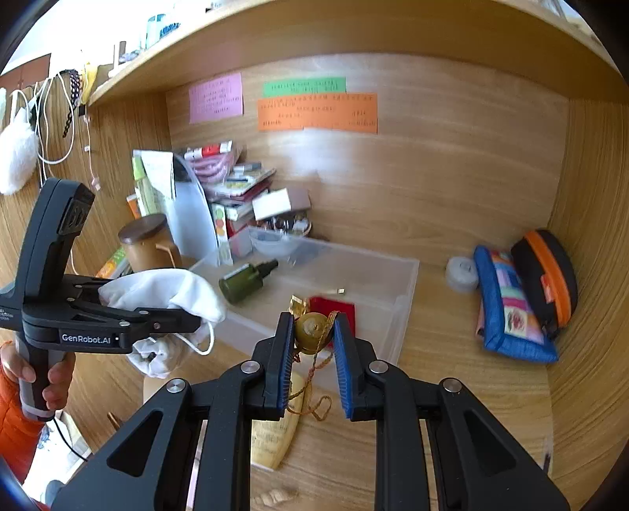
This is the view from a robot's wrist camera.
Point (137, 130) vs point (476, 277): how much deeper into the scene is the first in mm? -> 53
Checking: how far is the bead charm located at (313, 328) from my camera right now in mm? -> 114
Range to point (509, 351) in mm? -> 189
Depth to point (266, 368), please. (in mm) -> 79
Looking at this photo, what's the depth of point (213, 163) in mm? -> 361
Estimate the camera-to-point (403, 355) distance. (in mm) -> 253
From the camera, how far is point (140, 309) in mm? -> 138
